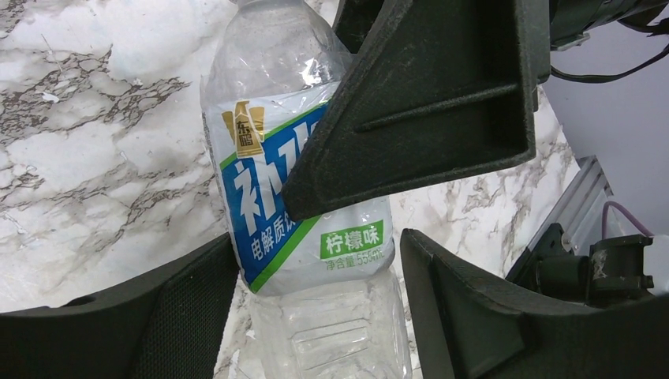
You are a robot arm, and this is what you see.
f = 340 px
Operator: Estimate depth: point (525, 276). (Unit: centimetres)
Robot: 47.5 cm.
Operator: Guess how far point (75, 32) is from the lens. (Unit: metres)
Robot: 0.244 m.
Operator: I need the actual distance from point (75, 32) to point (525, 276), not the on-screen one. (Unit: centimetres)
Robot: 55.9 cm.
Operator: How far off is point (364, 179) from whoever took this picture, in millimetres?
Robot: 112 mm.
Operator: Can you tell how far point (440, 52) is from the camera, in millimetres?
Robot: 102 mm.
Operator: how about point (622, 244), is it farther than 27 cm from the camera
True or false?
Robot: True.
